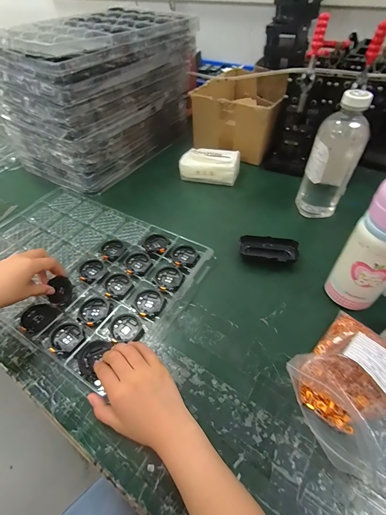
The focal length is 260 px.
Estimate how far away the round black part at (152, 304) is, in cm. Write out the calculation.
Edges: (134, 302), (166, 302)
Actual span: about 5.4 cm
Span in the image = 166 - 134 = 32 px
Depth = focal length * actual span / span in the image = 260 * 5.4 / 32 = 43.9 cm
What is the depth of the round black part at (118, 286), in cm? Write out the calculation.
Edges: (104, 286), (133, 286)
Actual span: about 5.2 cm
Span in the image = 133 - 104 = 29 px
Depth = focal length * actual span / span in the image = 260 * 5.2 / 29 = 46.6 cm
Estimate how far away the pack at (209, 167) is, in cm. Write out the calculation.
Edges: (178, 164), (239, 169)
Actual span: about 15.9 cm
Span in the image = sqrt((239 - 178)^2 + (169 - 164)^2) = 61 px
Depth = focal length * actual span / span in the image = 260 * 15.9 / 61 = 67.8 cm
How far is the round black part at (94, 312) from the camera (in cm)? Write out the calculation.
Edges: (104, 299), (83, 323)
Actual span: about 5.3 cm
Span in the image = sqrt((104 - 83)^2 + (323 - 299)^2) = 32 px
Depth = focal length * actual span / span in the image = 260 * 5.3 / 32 = 43.1 cm
